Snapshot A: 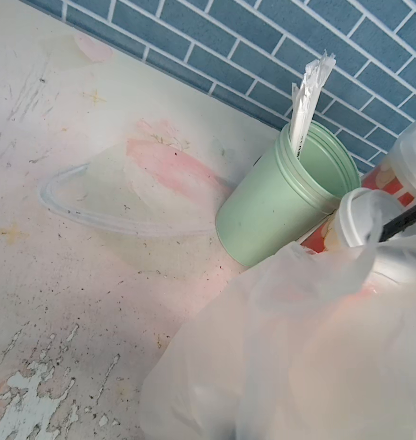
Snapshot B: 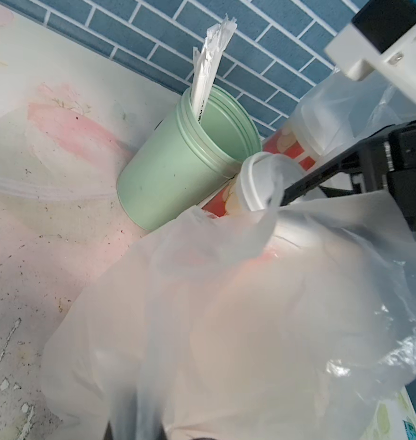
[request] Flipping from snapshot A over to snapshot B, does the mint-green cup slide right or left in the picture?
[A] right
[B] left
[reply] [B] left
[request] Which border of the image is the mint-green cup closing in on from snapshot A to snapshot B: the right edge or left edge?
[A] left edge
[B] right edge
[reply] [A] left edge
